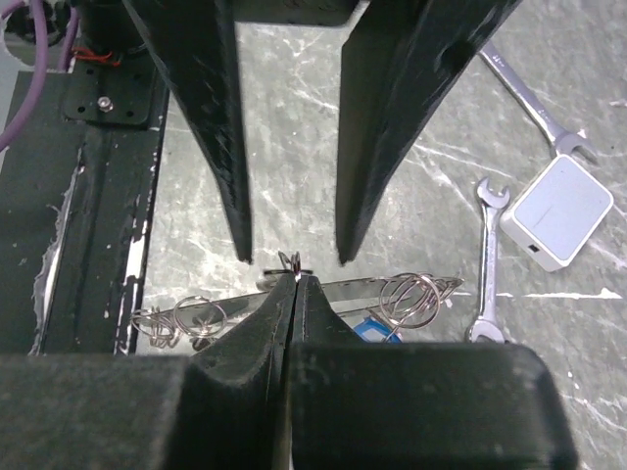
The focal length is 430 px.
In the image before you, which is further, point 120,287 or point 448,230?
point 448,230

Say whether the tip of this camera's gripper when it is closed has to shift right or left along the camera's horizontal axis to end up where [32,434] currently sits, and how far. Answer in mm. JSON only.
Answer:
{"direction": "left", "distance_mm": 16}

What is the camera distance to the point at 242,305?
0.324 meters

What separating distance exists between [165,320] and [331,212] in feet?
0.541

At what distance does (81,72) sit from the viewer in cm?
37.8

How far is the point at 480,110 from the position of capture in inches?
17.56

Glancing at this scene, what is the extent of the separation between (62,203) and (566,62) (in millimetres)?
551

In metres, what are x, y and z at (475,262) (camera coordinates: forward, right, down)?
(0.387, 0.148, 0.025)

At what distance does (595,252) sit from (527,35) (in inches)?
10.52

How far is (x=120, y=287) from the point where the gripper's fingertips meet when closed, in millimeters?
235

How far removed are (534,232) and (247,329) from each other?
14.15 inches

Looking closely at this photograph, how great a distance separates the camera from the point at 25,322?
310 mm

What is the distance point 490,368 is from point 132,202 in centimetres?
36.4

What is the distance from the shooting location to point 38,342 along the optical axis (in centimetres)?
30.7

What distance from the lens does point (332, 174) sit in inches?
15.52

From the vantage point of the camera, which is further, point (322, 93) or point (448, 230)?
point (322, 93)

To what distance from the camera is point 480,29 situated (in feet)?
0.292

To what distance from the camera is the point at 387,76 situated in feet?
0.322

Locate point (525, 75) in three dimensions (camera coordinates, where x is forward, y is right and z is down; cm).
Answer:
(47.2, 23.9, -17.9)

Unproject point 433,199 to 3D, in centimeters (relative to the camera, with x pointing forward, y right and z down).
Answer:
(40.2, 11.4, -3.4)

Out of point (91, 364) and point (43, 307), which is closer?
point (91, 364)

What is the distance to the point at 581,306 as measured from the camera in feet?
1.275

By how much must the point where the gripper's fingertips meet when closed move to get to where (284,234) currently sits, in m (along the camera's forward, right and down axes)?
(0.218, -0.020, -0.018)

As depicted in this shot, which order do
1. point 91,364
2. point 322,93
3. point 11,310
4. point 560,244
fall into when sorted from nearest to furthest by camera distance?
point 91,364 → point 11,310 → point 560,244 → point 322,93

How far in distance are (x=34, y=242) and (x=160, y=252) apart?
9.4 cm

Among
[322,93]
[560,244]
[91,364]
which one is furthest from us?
[322,93]

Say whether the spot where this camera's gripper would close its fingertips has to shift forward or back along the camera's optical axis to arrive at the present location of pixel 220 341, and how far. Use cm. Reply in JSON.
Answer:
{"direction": "back", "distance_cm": 6.1}
